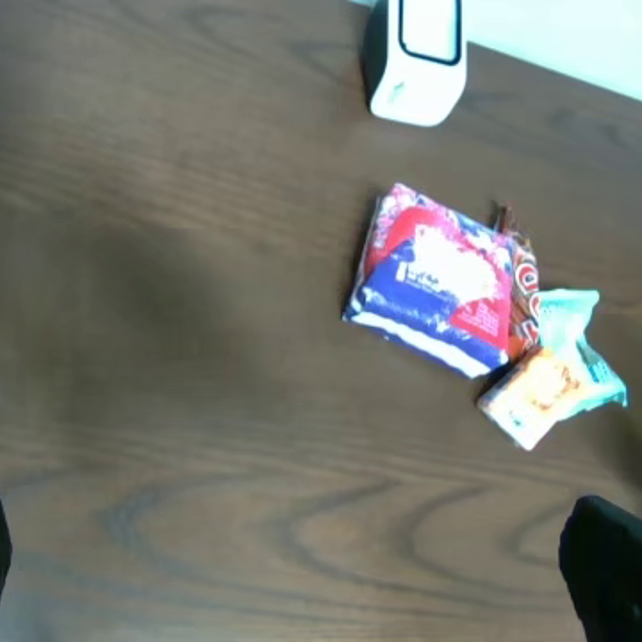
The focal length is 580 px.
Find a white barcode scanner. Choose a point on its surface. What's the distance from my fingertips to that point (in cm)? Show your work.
Where the fingertips would meet: pixel (277, 527), depth: about 9.5 cm
White barcode scanner: pixel (412, 38), depth: about 54.8 cm
Forward = object depth - fingertip depth = 54.8 - 9.5 = 45.3 cm
Right of the fingertips: about 12.4 cm
Down from the fingertips: about -30.3 cm
Straight-line distance = sqrt(forward^2 + right^2 + down^2) = sqrt(45.3^2 + 12.4^2 + (-30.3)^2) = 55.9 cm
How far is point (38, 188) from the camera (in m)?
0.44
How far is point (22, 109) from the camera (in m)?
0.46
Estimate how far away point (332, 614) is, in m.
0.40
